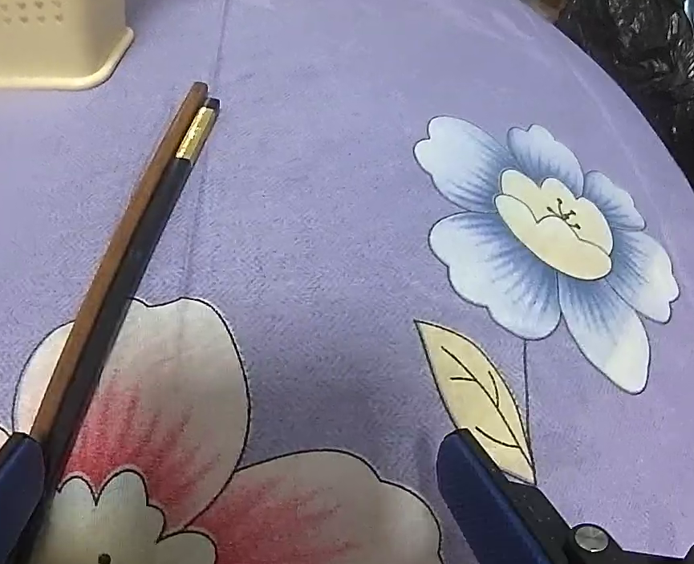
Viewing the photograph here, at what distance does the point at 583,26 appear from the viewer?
554 millimetres

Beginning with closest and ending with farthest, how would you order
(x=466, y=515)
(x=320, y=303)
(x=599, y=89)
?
1. (x=466, y=515)
2. (x=320, y=303)
3. (x=599, y=89)

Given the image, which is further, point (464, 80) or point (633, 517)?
point (464, 80)

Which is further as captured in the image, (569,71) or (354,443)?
(569,71)

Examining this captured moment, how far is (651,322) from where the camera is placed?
18.9cm

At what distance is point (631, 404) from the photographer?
0.16 meters

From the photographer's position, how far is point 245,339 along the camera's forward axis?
0.460 ft

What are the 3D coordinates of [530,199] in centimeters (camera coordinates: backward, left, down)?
(-21.1, -8.4, -3.7)

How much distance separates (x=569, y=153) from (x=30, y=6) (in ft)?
0.88

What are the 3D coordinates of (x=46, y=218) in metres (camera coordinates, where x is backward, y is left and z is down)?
(-0.146, 0.102, -0.023)

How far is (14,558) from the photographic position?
8.8 cm

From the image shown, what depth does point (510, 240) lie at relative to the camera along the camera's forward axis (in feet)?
0.63

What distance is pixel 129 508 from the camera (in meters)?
0.10

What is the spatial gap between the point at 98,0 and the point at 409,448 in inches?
8.39

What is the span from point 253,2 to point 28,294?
22.8cm

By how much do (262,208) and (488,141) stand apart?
12.3 cm

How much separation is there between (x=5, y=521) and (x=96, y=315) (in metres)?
0.07

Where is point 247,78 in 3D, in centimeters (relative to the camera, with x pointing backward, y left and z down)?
(-21.5, 4.3, -9.6)

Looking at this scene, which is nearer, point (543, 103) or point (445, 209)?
point (445, 209)

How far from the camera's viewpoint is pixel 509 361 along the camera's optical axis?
15.9 cm

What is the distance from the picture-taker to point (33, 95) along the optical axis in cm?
18.2

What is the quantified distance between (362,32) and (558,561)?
0.905 feet

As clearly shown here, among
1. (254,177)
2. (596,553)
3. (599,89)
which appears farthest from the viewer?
(599,89)
